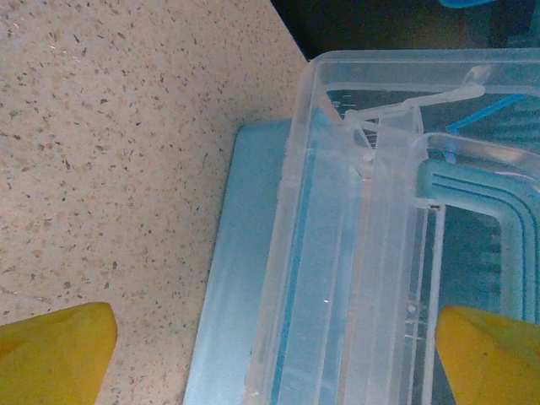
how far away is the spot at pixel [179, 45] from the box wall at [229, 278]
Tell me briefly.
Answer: Looks like 16.9 cm.
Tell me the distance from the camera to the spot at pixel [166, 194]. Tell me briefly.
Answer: Approximately 21.7 cm.
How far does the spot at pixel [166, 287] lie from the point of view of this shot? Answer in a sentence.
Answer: Its depth is about 22.1 cm.
